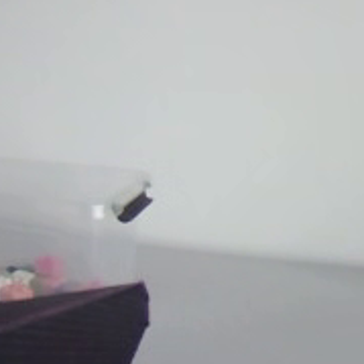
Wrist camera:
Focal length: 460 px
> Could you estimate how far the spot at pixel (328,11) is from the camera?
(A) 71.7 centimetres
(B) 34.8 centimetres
(A)
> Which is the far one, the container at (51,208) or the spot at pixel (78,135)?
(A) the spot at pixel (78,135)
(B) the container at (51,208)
(A)
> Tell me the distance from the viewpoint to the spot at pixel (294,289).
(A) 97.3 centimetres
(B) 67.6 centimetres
(B)
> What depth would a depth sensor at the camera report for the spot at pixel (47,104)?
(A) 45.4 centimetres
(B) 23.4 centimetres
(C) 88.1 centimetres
(C)
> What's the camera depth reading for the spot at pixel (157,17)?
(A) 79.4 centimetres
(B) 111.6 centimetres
(A)
